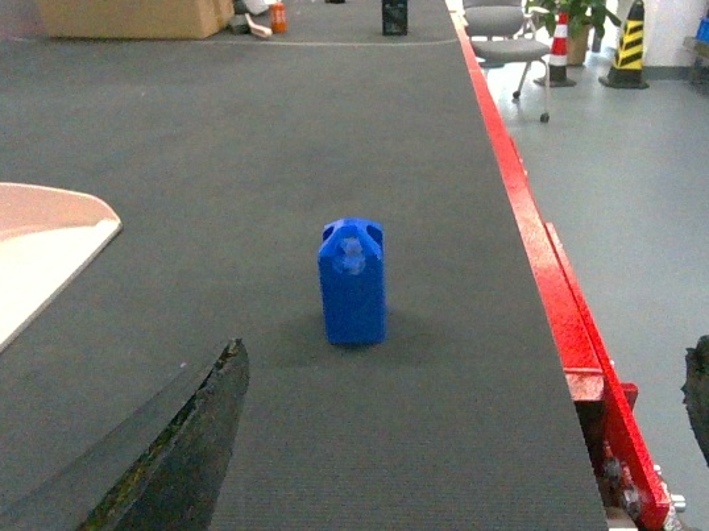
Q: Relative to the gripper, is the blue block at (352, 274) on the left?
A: Yes
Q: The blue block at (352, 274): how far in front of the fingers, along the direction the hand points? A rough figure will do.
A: 232 mm
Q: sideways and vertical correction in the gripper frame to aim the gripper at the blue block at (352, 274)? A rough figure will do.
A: Left by 55 mm, then down by 150 mm
